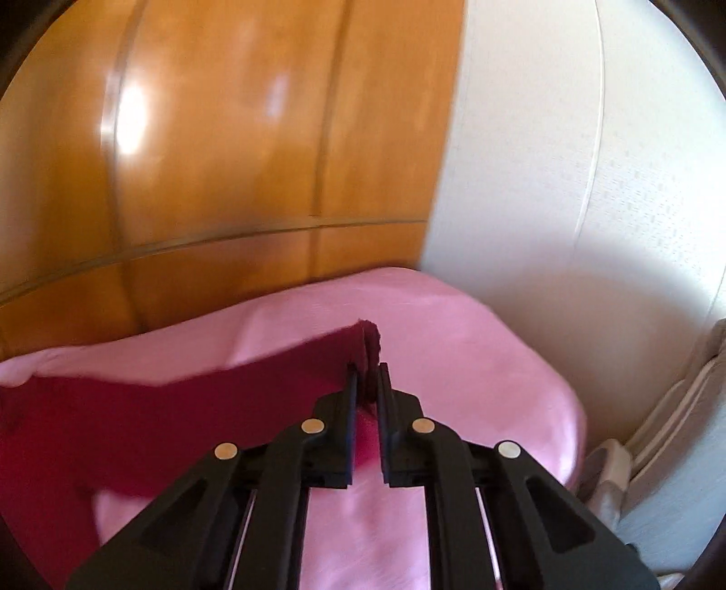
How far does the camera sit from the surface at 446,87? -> 58.6 cm
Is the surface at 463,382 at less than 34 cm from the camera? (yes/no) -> no
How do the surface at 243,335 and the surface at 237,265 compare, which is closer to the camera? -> the surface at 243,335
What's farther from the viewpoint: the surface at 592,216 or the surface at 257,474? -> the surface at 592,216
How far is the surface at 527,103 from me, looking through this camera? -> 45.3 cm
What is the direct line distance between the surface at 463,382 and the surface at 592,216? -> 45.8 cm
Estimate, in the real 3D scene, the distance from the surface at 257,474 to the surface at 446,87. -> 88.1 cm
